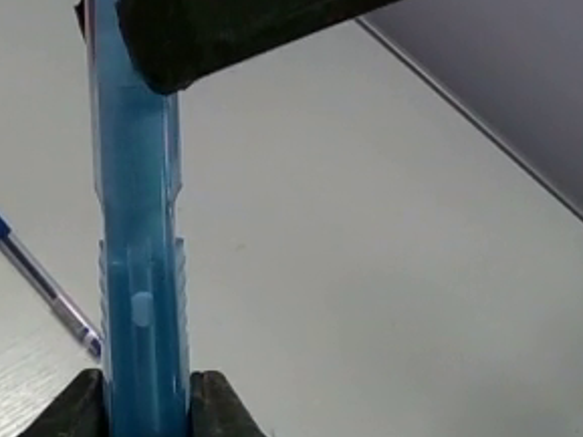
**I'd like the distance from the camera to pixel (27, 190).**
Approx. 43.2 cm

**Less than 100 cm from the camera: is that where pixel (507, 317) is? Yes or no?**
Yes

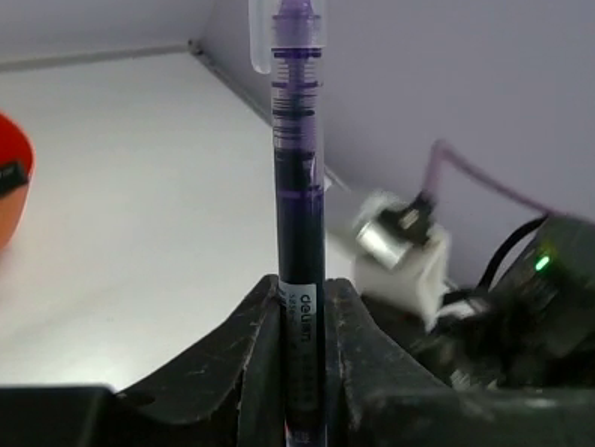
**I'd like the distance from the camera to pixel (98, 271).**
Approx. 57.1 cm

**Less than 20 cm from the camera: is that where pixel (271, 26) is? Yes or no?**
Yes

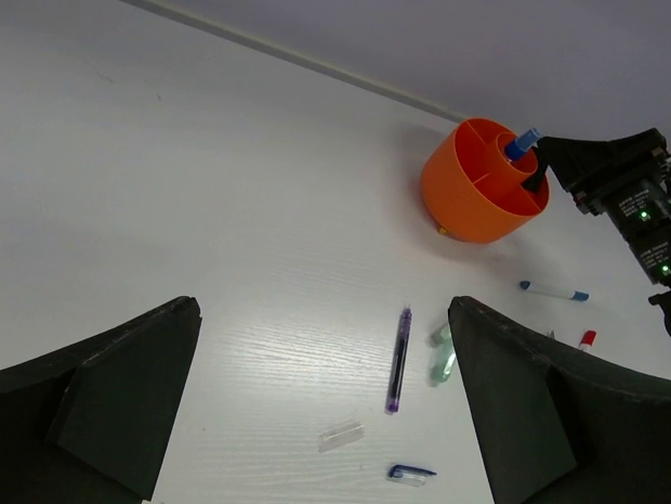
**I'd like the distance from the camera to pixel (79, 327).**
Approx. 33.9 cm

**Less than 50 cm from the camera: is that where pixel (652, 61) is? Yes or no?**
No

